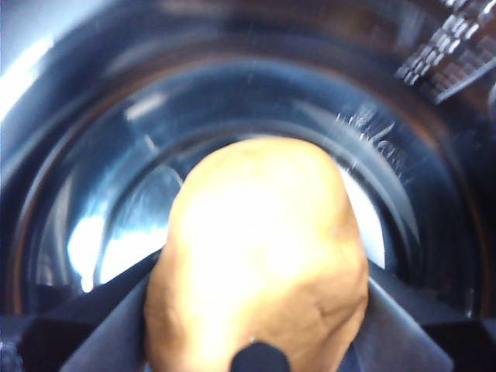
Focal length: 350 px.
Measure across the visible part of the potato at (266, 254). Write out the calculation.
Actual span ≈ 5.4 cm
Opposite edges: (160, 254), (365, 254)
Apparent span = 365 − 160 = 205 px
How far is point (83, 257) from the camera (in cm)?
15.0
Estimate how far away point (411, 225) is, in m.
0.151
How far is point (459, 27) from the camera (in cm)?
9.4
